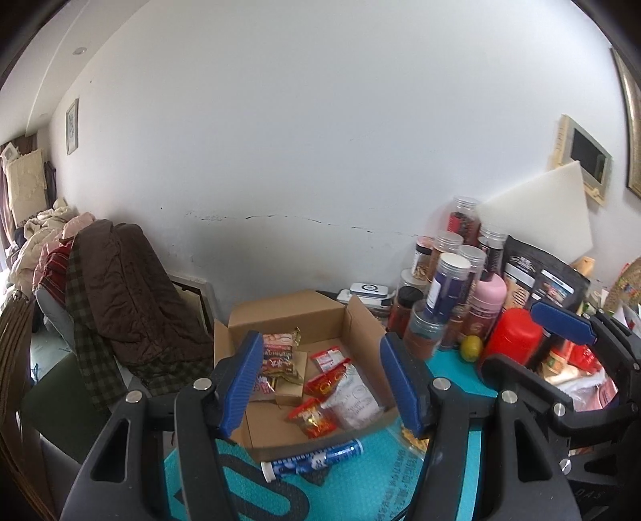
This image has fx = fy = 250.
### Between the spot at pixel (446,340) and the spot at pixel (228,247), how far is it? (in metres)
About 0.673 metres, straight-line.

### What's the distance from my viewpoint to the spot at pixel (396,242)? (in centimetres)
It's roughly 57.5 centimetres from the lens.

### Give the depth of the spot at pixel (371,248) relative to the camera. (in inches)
Maybe 23.7 inches.

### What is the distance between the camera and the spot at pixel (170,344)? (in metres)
Roughly 0.691 metres.

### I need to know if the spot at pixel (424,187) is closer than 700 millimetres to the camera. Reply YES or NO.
YES

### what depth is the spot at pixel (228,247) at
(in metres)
0.752 metres, roughly.

